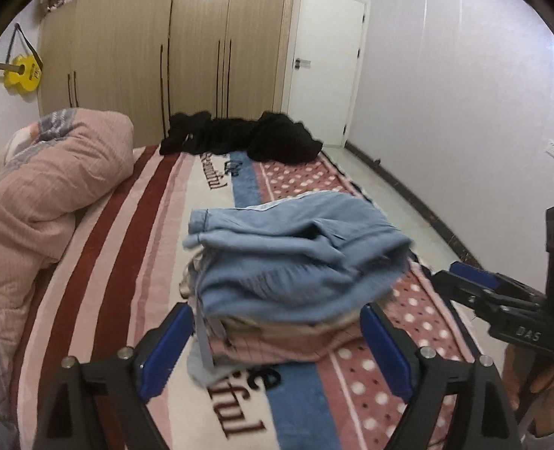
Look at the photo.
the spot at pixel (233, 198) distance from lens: 24.3 in
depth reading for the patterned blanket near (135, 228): 19.5 in
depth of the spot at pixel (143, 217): 20.9 in
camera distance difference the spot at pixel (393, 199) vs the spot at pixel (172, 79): 19.0 in
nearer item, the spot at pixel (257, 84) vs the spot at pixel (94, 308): The spot at pixel (94, 308)
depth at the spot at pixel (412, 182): 68.7 in
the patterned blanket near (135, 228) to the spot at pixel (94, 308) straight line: 9.2 in
